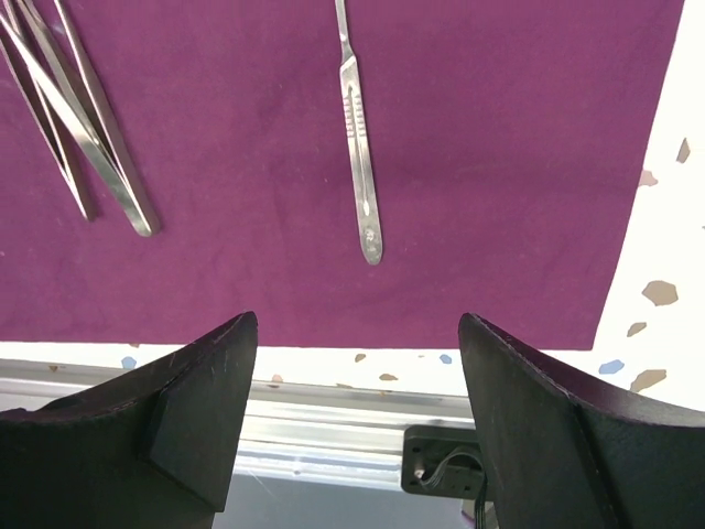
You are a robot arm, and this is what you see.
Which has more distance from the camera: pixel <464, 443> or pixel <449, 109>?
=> pixel <464, 443>
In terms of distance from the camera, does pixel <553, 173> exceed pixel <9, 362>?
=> no
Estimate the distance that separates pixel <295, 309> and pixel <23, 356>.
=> 227 mm
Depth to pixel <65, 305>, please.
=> 291 mm
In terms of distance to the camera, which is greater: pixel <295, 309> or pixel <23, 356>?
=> pixel <23, 356>
